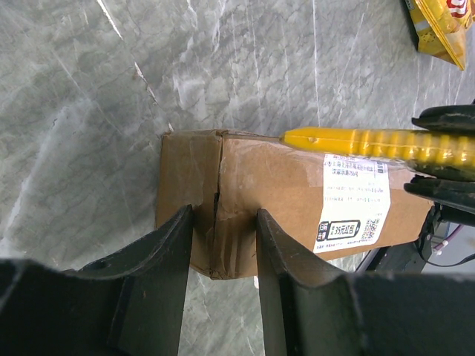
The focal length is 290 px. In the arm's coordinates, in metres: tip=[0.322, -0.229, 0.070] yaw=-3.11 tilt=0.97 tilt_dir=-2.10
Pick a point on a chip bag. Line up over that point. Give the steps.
Chip bag: at (442, 21)
Spot straight below the gripper: (225, 214)
Gap right in the picture ≈ 0.322 m
Gap up in the picture ≈ 0.186 m
Picture right, in the arm's axes = (cos(yaw), sin(yaw)) = (cos(-3.11), sin(-3.11)) = (-1.000, -0.032)
Picture up, in the arm's axes = (-sin(yaw), cos(yaw)) = (0.032, -1.000)
Move = gap right × picture right + gap up × picture up = 0.322 × (-1.000, -0.032) + 0.186 × (0.032, -1.000) = (-0.316, -0.196) m
Target = tip + move = (0.322, -0.229) + (-0.316, -0.196) = (0.006, -0.425) m
Length of the move = √((-0.316)² + (-0.196)²) = 0.372 m
Lined up already (within 0.02 m)? 0.372 ≥ 0.02, so no
